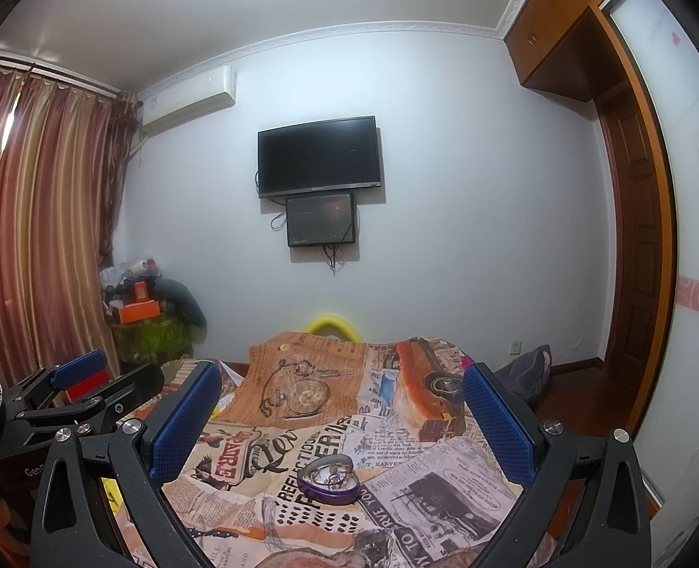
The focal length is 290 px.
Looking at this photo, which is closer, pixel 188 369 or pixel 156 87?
pixel 188 369

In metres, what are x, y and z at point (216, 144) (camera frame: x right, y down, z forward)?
(-0.889, -0.949, 1.621)

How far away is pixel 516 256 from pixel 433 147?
0.808 m

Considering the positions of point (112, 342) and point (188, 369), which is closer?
point (188, 369)

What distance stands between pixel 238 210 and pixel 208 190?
282 millimetres

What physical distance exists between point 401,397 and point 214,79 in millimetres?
2116

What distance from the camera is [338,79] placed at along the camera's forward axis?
1.474m

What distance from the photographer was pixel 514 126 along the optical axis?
1.388 metres

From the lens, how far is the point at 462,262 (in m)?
1.557

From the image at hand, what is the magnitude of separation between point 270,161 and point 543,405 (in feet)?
7.148

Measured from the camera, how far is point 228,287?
1.739 m

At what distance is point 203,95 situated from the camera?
4.726 ft

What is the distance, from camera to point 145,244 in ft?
5.823

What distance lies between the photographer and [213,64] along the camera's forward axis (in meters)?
1.522

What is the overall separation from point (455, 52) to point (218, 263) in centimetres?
215.2

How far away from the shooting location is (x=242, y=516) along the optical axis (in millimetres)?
283

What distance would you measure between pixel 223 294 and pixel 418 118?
1.652 metres

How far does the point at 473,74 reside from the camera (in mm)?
1361

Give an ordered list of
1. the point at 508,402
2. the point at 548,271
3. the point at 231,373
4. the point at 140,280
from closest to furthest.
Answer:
the point at 508,402 < the point at 231,373 < the point at 140,280 < the point at 548,271

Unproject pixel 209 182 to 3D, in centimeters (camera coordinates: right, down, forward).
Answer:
(-92.9, -68.1, 166.1)

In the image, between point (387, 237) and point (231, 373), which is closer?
point (231, 373)

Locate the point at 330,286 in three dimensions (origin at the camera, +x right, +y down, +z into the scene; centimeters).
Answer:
(-11.3, 1.5, 166.7)

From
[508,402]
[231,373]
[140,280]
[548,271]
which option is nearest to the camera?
[508,402]
